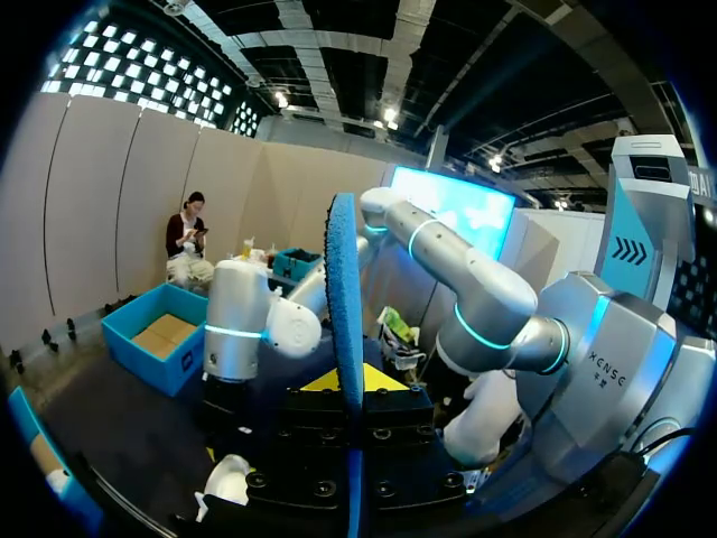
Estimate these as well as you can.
[INFO] the surface at column 276, row 317 depth (from camera): 0.39 meters.
[INFO] more distant: the surface at column 224, row 186 or the surface at column 402, row 169: The surface at column 224, row 186.
[INFO] the surface at column 469, row 407 distance from lens: 1.18 meters.
[INFO] the surface at column 371, row 284 distance to camera: 2.39 meters.
[INFO] the surface at column 224, row 186 / the surface at column 402, row 169 distance: 1.87 meters.
[INFO] distance camera to the surface at column 520, row 241: 2.01 meters.
[INFO] the surface at column 189, row 138 depth: 1.60 meters.
[INFO] the surface at column 469, row 407 ↔ the surface at column 371, row 284 distance: 1.52 meters.
